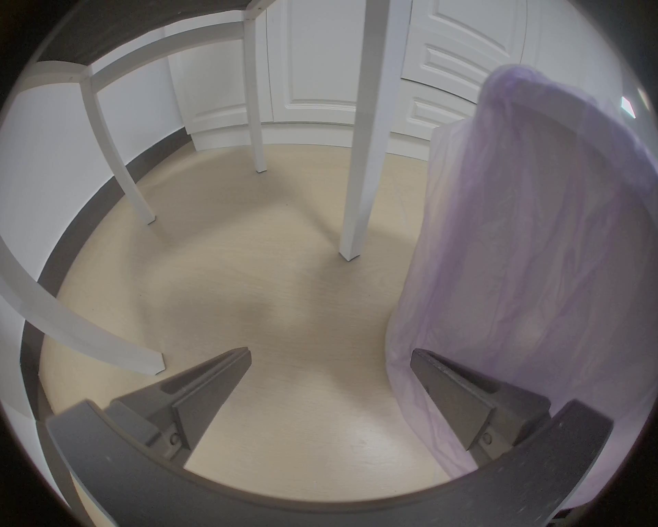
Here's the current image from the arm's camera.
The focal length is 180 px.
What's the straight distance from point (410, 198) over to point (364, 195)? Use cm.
about 28.6 centimeters
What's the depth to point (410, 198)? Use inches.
about 15.8 inches
